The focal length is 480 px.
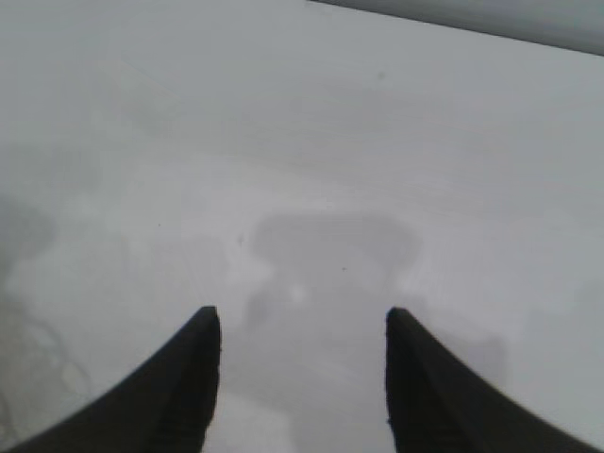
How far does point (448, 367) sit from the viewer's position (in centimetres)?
9.2

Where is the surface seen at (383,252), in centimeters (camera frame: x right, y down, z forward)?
(4.6, 2.1, 28.4)

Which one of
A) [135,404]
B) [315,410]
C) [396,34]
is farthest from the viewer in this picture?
[396,34]

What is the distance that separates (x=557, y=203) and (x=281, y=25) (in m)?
0.211

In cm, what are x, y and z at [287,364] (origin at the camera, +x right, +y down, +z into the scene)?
(-1.0, 8.3, 27.1)

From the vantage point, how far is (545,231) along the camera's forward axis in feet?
0.926

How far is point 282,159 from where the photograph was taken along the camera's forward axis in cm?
30.4

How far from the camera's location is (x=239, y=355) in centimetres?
27.3

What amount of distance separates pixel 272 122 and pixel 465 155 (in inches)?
4.84

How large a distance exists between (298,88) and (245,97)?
3.5 cm

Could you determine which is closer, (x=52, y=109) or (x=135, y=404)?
(x=135, y=404)

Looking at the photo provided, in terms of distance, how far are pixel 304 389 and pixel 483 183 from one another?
160mm

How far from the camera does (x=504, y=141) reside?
0.984 feet

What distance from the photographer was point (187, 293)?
0.284 metres

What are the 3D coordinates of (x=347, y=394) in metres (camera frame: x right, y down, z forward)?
(0.023, 0.097, 0.265)

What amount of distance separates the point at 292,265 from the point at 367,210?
5.6 centimetres

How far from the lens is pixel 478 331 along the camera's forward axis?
27.0 centimetres

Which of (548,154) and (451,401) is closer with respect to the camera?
(451,401)

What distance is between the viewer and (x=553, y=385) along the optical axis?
0.261m

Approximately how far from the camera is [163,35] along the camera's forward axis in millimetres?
336

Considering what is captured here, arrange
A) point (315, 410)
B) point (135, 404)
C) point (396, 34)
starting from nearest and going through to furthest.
1. point (135, 404)
2. point (315, 410)
3. point (396, 34)

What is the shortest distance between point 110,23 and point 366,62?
180 mm

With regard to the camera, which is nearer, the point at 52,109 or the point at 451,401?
the point at 451,401
